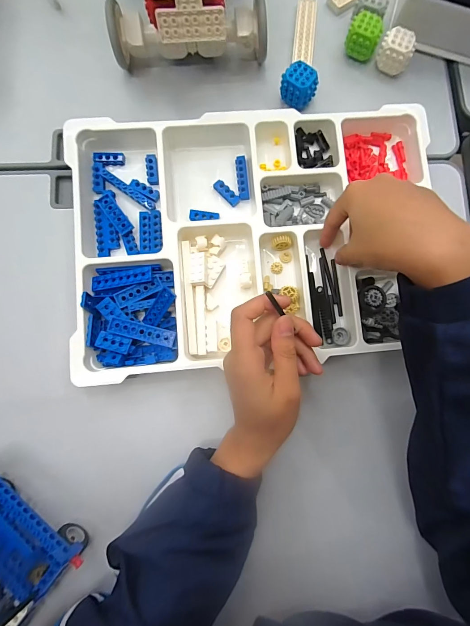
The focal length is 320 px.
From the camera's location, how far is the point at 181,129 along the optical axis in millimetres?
342

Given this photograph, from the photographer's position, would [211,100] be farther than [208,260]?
Yes

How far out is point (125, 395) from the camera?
351 millimetres

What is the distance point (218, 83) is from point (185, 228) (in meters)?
0.196

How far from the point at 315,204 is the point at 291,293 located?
104mm

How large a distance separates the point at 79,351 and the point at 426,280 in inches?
11.73

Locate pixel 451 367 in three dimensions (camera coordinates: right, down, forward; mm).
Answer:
(145, 37, 207)

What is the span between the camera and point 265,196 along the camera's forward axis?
346 millimetres

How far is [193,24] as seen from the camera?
0.308 m

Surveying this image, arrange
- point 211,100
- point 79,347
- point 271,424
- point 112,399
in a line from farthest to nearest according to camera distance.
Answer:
point 211,100 > point 112,399 > point 79,347 > point 271,424

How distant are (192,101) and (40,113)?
0.182 m

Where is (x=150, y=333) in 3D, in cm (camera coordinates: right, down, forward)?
(-8.2, 2.0, 32.7)

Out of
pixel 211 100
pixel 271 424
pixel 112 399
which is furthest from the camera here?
pixel 211 100

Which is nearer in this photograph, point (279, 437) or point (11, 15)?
point (279, 437)

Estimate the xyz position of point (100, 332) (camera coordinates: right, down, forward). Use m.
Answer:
(-0.130, 0.019, 0.328)

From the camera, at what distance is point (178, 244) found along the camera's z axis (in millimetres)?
331

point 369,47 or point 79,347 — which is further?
point 369,47

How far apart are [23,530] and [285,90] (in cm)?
50.4

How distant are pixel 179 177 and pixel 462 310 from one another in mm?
304

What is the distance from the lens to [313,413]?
1.109 feet

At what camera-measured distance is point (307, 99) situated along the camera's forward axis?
0.356 meters

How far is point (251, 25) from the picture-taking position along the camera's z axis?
1.130 ft

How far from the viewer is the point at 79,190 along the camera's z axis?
1.103 feet
